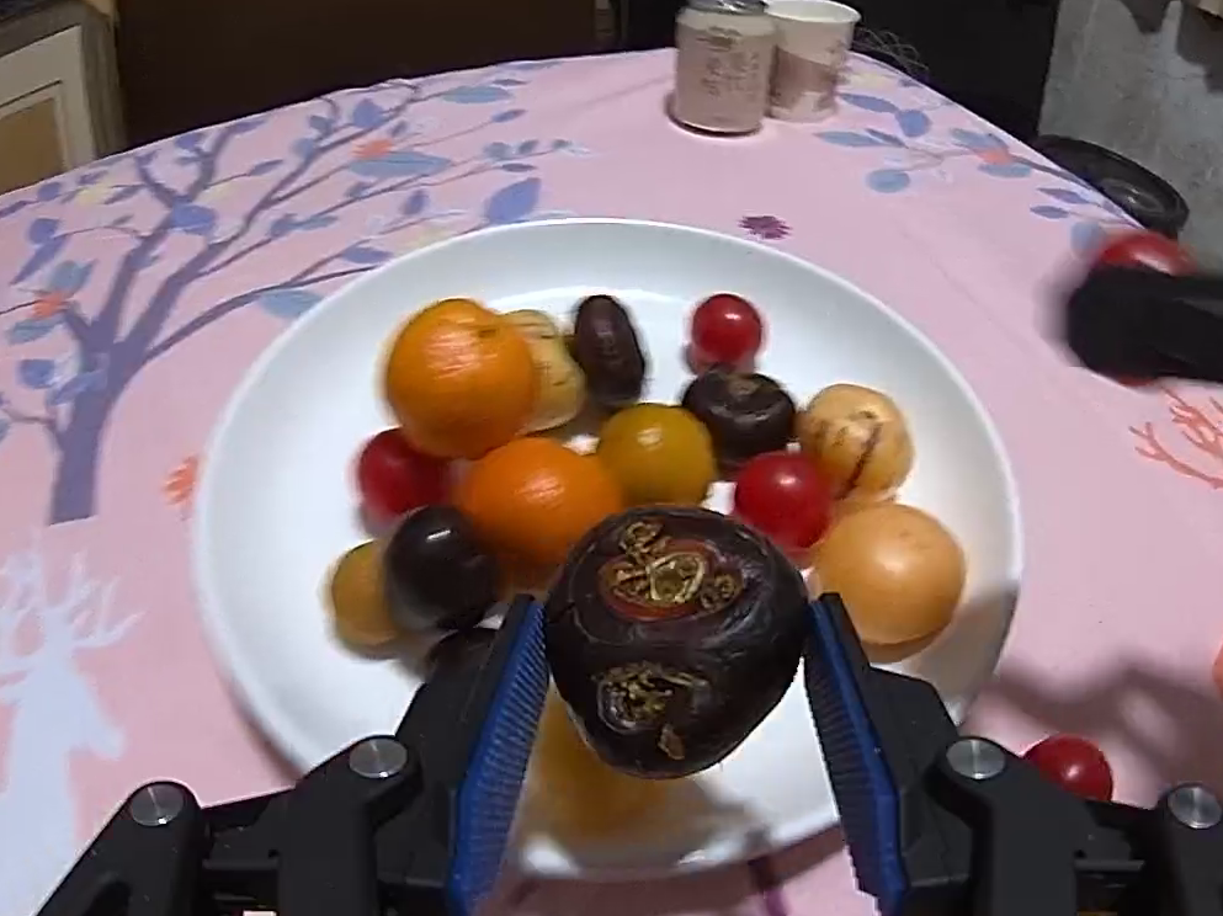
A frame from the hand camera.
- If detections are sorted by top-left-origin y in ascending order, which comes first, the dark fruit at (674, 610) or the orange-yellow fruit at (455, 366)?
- the orange-yellow fruit
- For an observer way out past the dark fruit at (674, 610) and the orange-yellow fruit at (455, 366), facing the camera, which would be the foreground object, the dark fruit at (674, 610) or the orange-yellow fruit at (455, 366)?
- the orange-yellow fruit
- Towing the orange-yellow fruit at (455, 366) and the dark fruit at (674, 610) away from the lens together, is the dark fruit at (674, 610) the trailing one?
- yes
